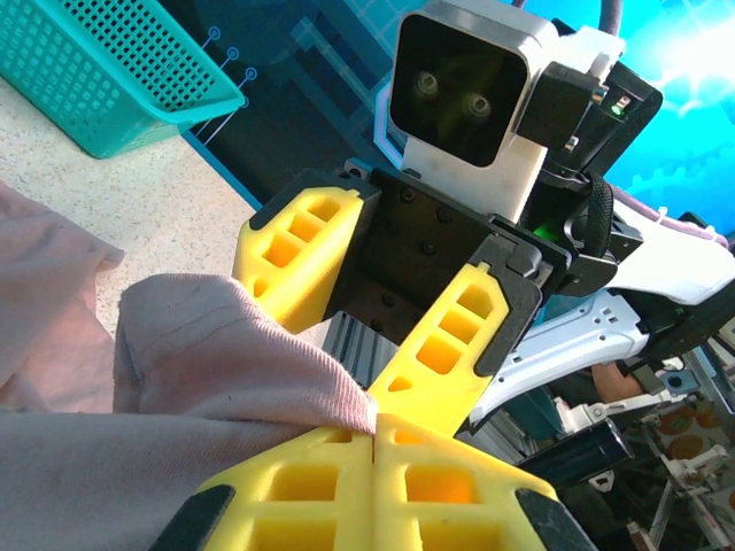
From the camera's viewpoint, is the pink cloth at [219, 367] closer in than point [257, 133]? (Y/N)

Y

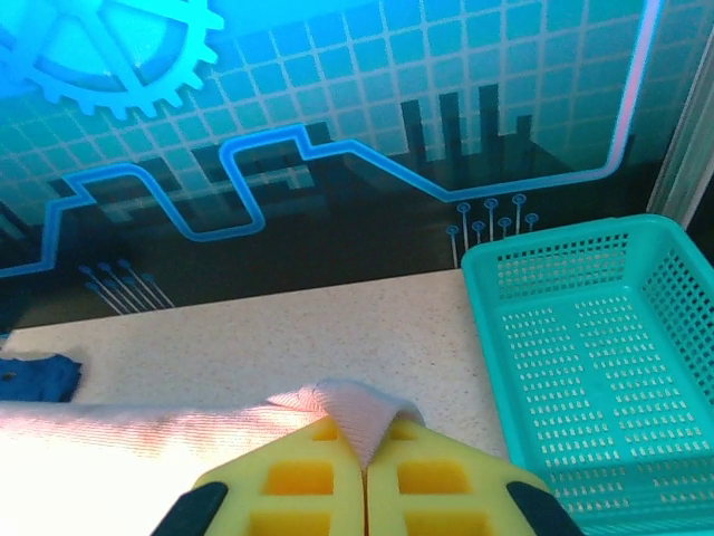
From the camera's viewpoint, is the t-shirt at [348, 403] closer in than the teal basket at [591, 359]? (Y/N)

Y

